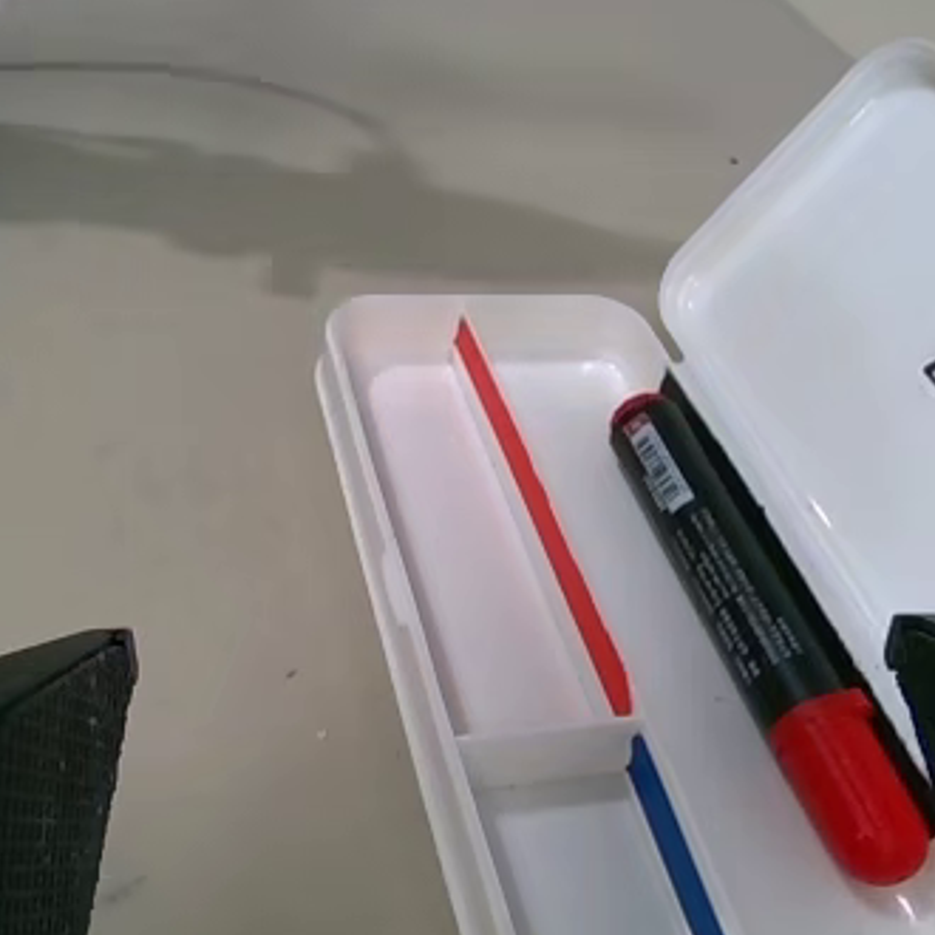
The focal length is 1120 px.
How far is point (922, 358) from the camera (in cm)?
23.3
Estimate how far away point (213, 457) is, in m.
0.267
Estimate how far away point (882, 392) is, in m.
0.239
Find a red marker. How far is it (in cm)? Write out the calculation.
Location: (755, 599)
Endpoints: (726, 662), (803, 620)
Size in the image = sqrt((803 - 726)**2 + (662 - 620)**2) = 88 px
True size ~ 1.7 cm
Distance from the camera = focal length * true size / size in the image = 1120 * 1.7 / 88 = 21.6 cm
